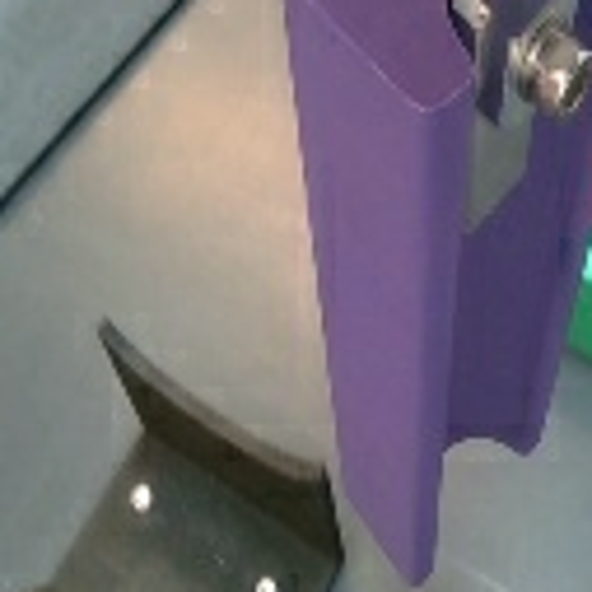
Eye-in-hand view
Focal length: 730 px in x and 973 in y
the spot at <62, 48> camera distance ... 20.5 inches
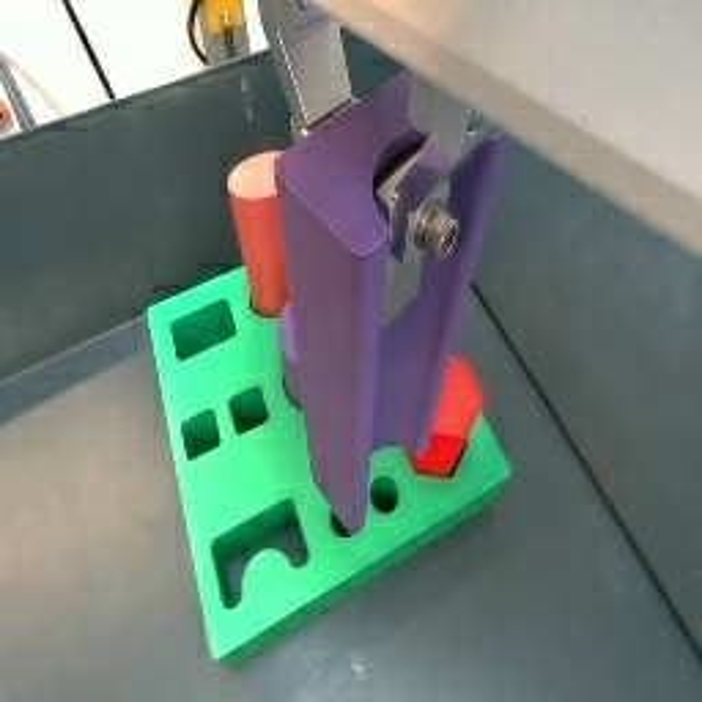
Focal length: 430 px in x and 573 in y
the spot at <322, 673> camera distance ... 12.1 inches
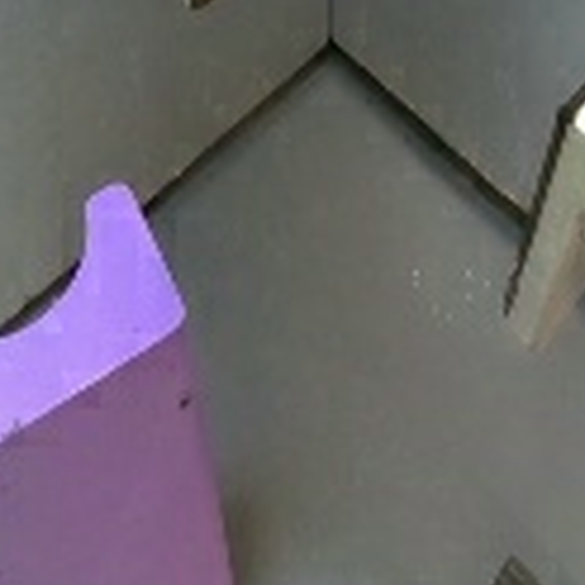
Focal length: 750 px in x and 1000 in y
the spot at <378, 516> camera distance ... 11.6 inches
